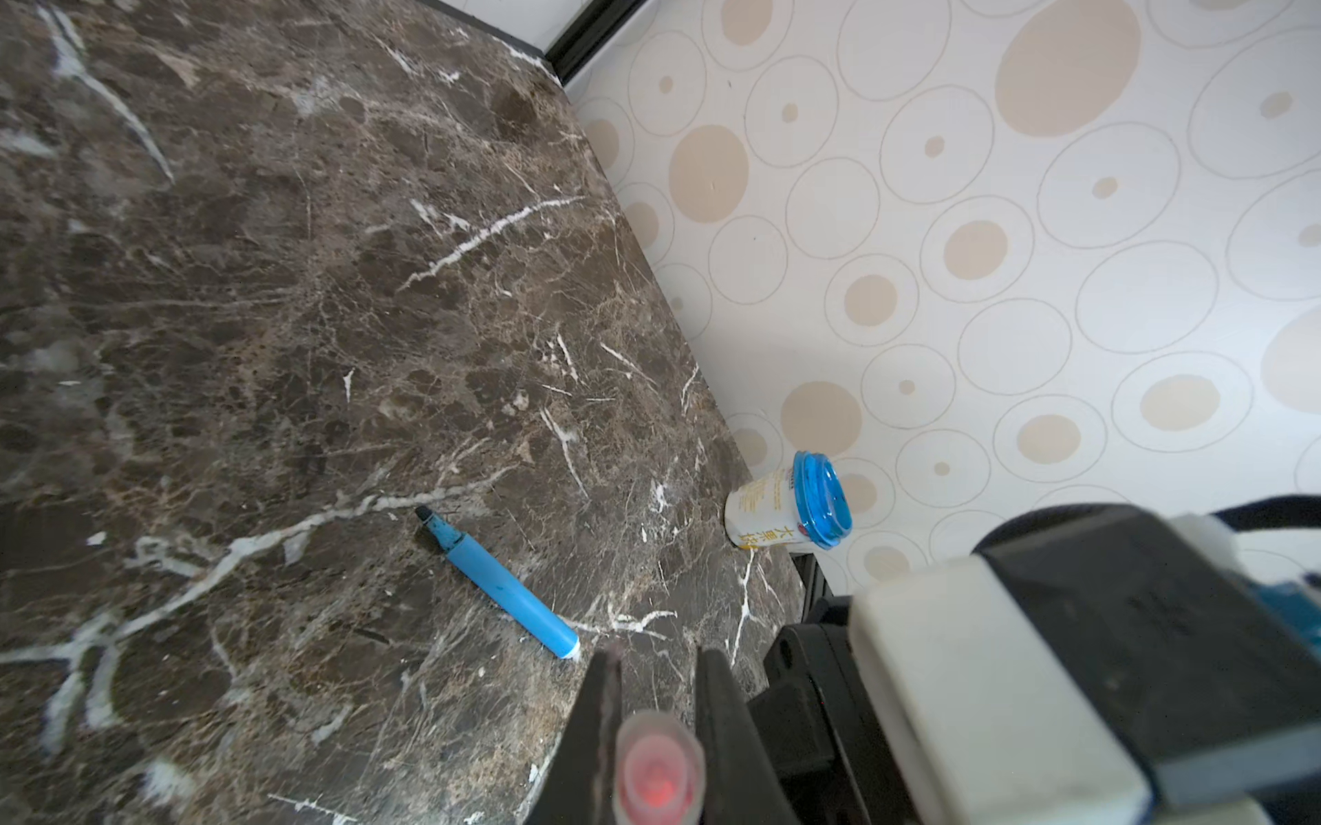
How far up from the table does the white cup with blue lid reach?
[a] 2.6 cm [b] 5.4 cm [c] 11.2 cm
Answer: c
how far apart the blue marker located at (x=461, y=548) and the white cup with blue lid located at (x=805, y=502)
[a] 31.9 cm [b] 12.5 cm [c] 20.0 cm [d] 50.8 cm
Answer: a
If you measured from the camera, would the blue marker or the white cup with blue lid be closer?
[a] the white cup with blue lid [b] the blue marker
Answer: b
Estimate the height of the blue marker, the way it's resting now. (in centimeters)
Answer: 1.5 cm
